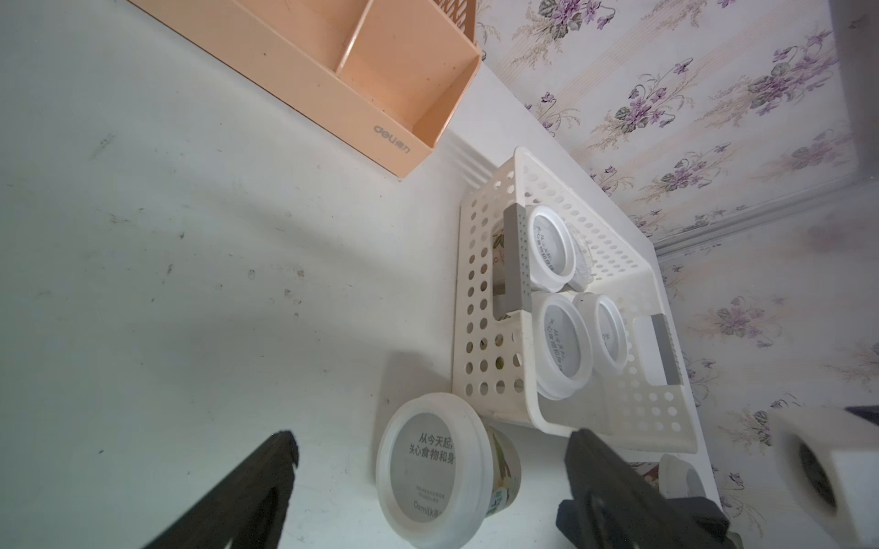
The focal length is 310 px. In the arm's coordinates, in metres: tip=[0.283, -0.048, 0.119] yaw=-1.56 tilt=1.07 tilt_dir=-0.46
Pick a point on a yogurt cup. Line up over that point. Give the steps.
Yogurt cup: at (447, 464)
Where the gripper would land: (311, 434)
Offset right in the picture ≈ 0.049 m
Offset up in the picture ≈ -0.013 m
Picture right, in the arm's axes = (cos(yaw), sin(yaw)) = (cos(-1.56), sin(-1.56)) = (0.011, -1.000)
Picture up, in the arm's axes = (-sin(yaw), cos(yaw)) = (1.000, 0.011)
Move = offset right · picture right + offset up · picture up = 0.049 · (0.011, -1.000) + (-0.013) · (1.000, 0.011) = (-0.012, -0.049) m
New position = tip + move = (0.283, -0.048) + (-0.012, -0.049) = (0.271, -0.097) m
Distance to move = √((-0.012)² + (-0.049)²) = 0.050 m
Lined up before moving (within 0.02 m)? 0.050 ≥ 0.02, so no
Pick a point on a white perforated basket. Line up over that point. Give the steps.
White perforated basket: at (639, 416)
Where the gripper would land: (311, 434)
Offset right in the picture ≈ 0.369 m
Offset up in the picture ≈ 0.009 m
Picture right, in the arm's axes = (cos(yaw), sin(yaw)) = (cos(-1.56), sin(-1.56)) = (0.011, -1.000)
Picture up, in the arm's axes = (-sin(yaw), cos(yaw)) = (1.000, 0.011)
Move = offset right · picture right + offset up · picture up = 0.369 · (0.011, -1.000) + 0.009 · (1.000, 0.011) = (0.013, -0.369) m
New position = tip + move = (0.283, -0.048) + (0.013, -0.369) = (0.296, -0.417) m
Distance to move = √(0.013² + (-0.369)²) = 0.369 m
Lined up before moving (within 0.02 m)? 0.369 ≥ 0.02, so no
